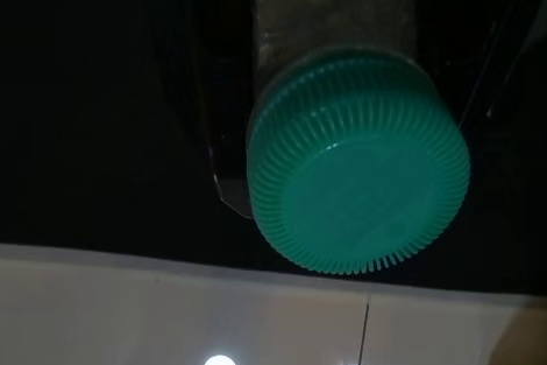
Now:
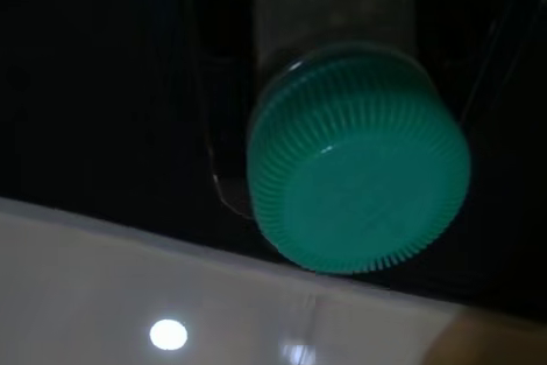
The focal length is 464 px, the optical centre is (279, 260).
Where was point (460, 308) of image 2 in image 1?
[524, 299]
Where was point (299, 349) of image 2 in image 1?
out of view
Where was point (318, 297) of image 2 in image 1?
[367, 307]
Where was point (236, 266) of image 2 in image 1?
[276, 285]
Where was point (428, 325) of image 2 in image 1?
[493, 322]
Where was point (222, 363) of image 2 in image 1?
out of view
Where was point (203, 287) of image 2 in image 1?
[243, 312]
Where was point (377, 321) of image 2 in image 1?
[435, 324]
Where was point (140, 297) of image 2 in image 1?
[179, 331]
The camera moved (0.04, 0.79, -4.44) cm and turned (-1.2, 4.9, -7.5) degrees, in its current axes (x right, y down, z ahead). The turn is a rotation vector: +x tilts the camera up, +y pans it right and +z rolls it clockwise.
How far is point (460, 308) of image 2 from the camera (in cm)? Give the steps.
Same point in image 1: (524, 299)
Lens distortion: small
Without the rotation = (524, 299) rotated by (1.2, -4.9, 7.5) degrees = (469, 316)
Parallax in x = 469 - 460 = 9 px, too small to triangulate
Depth ≈ 75.1 cm
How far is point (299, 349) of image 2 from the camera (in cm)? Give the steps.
Same point in image 1: out of view, so can't triangulate
Depth ≈ 71.8 cm
